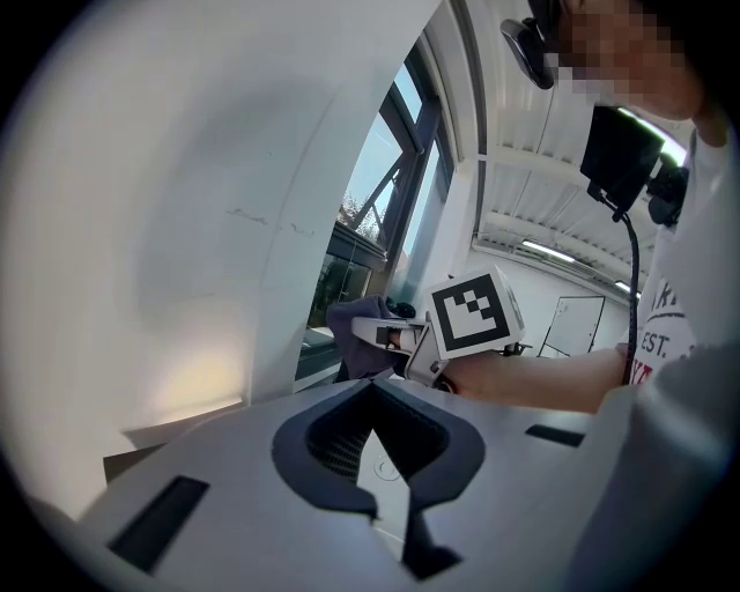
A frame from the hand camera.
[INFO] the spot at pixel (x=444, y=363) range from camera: 5.5 in
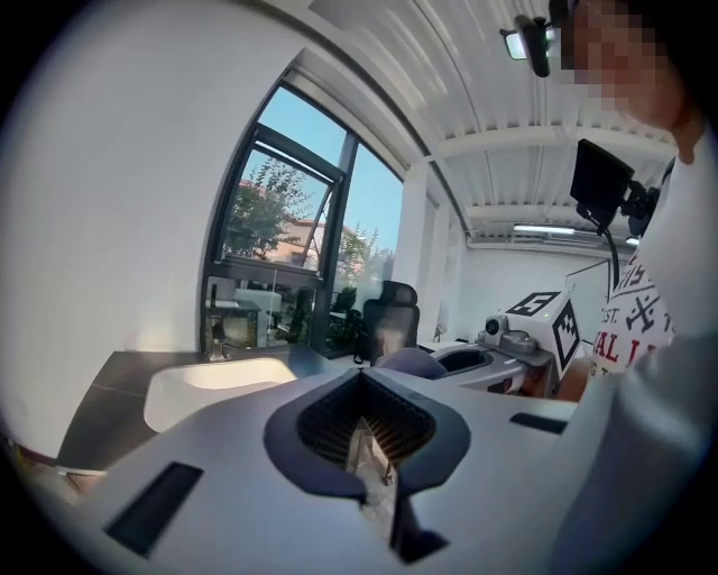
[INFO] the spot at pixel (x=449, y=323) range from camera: 125.3 in
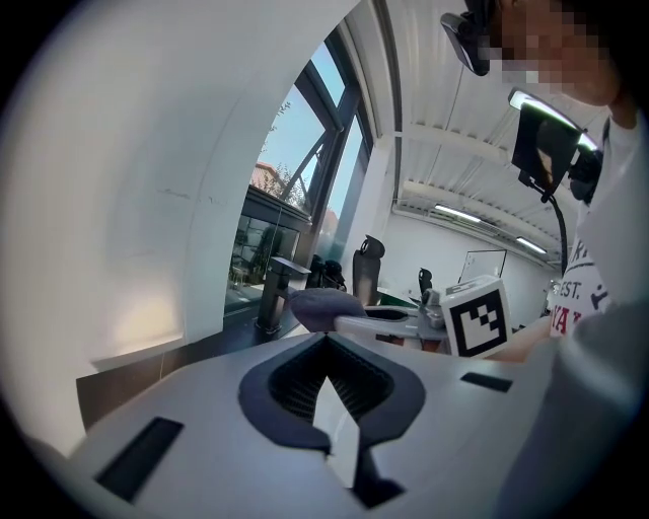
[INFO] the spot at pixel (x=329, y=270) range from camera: 64.7 in
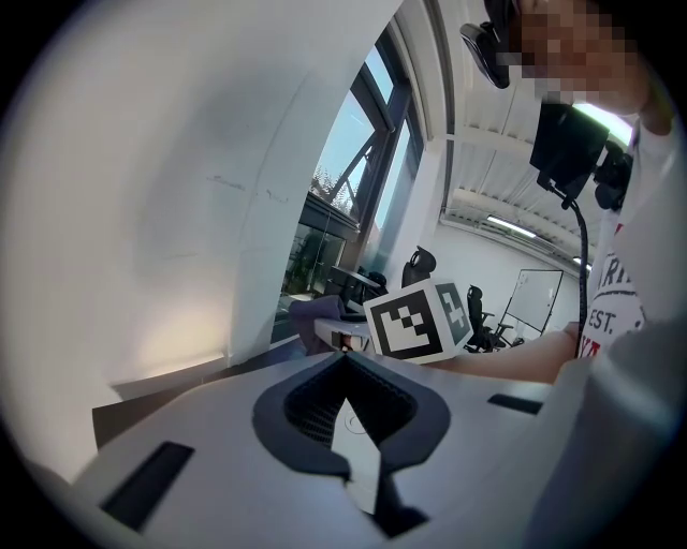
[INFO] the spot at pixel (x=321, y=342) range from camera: 9.2 in
